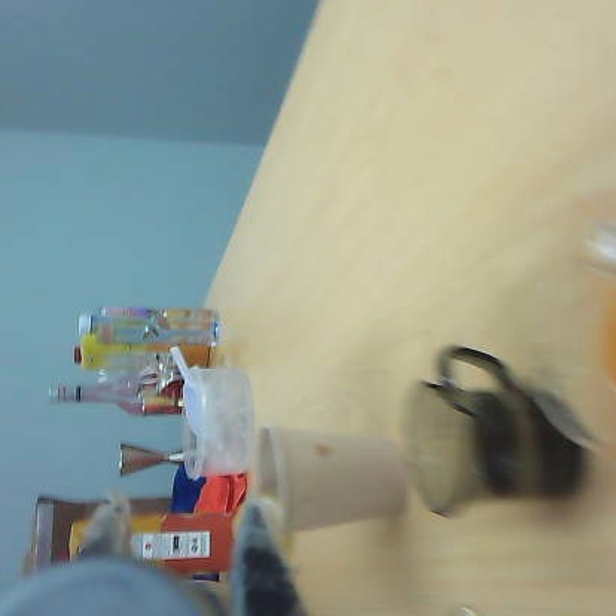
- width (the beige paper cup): 6.0cm.
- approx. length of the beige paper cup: 10.9cm.
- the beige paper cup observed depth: 45.2cm.
